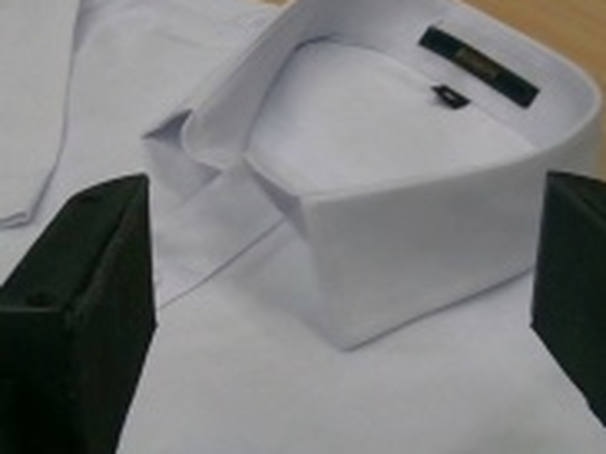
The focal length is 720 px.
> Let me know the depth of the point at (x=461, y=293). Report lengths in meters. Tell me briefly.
0.235 m.
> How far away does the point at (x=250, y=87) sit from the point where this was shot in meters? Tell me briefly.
0.286 m, roughly.
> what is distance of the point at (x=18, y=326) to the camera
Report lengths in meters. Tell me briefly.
0.067 m.
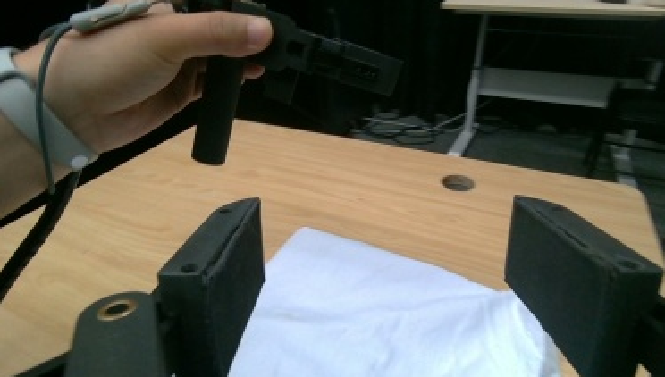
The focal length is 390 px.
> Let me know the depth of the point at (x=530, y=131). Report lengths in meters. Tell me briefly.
2.244 m.
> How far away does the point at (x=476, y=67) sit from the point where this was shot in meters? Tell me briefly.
1.970 m, roughly.
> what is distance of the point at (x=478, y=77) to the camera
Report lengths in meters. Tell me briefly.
2.007 m.
